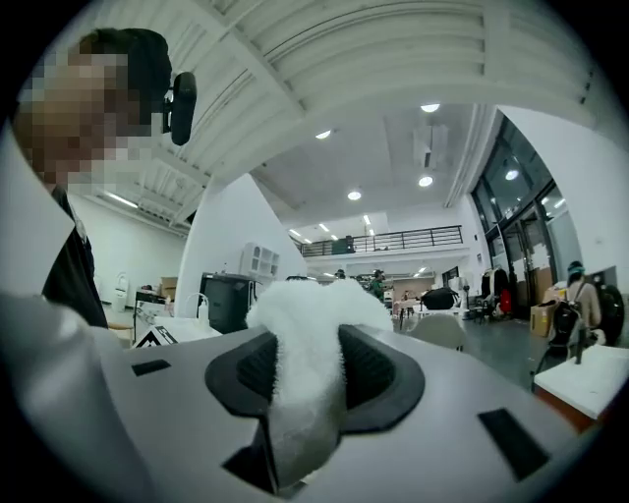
The depth of point (442,199) is 5.36 m.
The depth of point (239,251) is 3.03 m.
The depth of point (420,218) is 5.88 m.
The depth of point (404,259) is 5.63 m.
The depth of point (373,285) is 3.54 m.
The depth of point (414,227) is 5.93 m.
In this image, the depth of point (217,298) is roughly 1.43 m.
